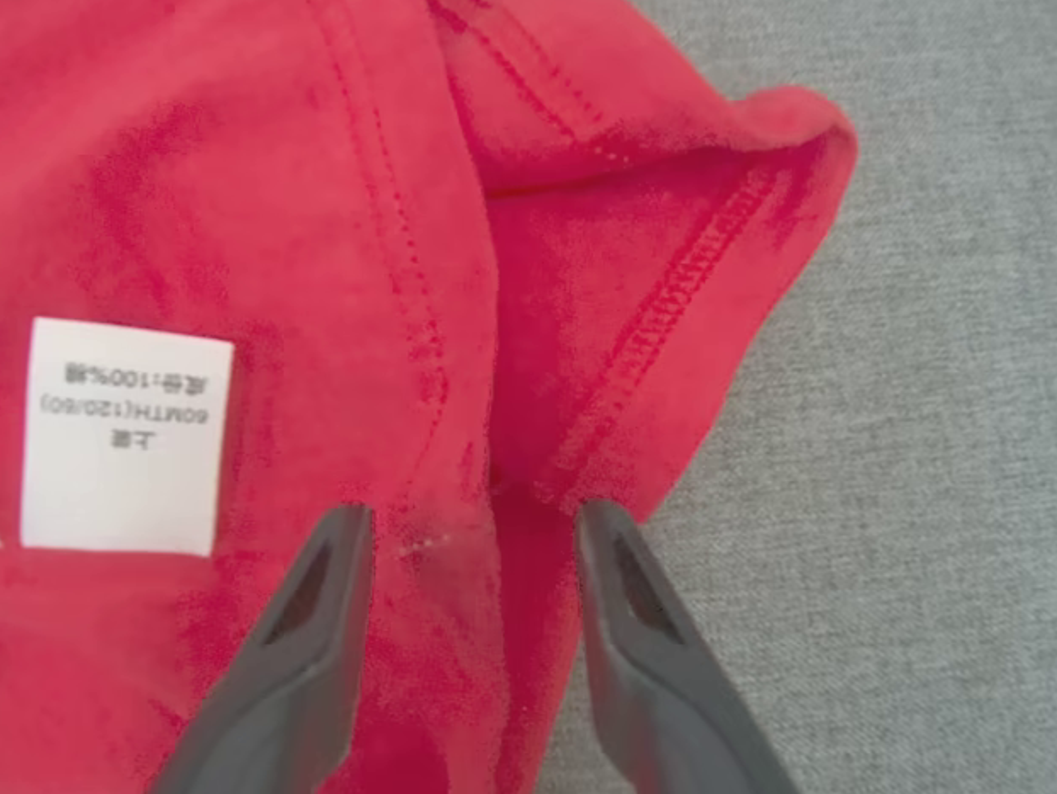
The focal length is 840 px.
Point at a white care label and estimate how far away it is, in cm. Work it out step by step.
Position in the image: (128, 386)
Opposite edges: (114, 550), (133, 328)
Span in pixels = sqrt((133 - 114)**2 + (550 - 328)**2) = 223 px
True span ~ 3.4 cm
Distance = focal length * true span / span in pixels = 840 * 3.4 / 223 = 12.8 cm
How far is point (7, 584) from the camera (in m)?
0.13
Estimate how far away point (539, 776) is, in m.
0.14
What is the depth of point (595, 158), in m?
0.14
